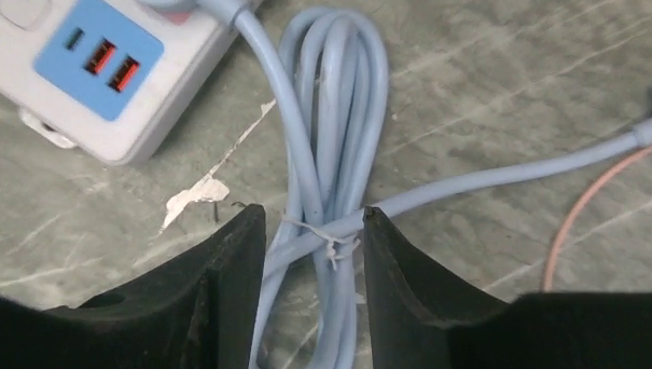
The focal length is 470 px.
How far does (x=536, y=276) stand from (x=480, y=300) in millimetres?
158

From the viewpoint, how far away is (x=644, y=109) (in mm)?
208

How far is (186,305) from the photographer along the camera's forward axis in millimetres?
73

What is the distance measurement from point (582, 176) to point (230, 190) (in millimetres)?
159

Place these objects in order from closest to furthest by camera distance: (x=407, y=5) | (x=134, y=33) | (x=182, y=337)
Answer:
(x=182, y=337), (x=134, y=33), (x=407, y=5)

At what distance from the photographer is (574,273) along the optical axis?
21.7 cm

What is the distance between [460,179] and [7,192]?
0.192 meters

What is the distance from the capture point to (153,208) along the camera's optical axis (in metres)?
0.201

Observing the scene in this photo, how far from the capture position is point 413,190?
0.637 feet

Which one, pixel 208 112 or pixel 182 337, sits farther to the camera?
pixel 208 112

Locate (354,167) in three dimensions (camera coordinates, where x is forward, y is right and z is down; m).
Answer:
(0.187, 0.011, -0.007)

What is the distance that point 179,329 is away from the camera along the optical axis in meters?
0.068

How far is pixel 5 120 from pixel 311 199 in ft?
0.435

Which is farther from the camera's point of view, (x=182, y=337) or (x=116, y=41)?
(x=116, y=41)

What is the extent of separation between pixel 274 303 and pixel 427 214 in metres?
0.079

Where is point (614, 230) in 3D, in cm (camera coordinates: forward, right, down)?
(21.5, 13.4, 2.1)

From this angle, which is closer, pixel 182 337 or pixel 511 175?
pixel 182 337

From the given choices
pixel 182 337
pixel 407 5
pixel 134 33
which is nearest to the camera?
pixel 182 337

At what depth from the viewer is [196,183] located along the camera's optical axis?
0.659ft

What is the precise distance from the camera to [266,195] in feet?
0.667

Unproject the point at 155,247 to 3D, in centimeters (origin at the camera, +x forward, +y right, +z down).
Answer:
(20.4, -7.3, 2.7)

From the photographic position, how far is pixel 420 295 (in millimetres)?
78

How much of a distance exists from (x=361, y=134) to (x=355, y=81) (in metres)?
0.021
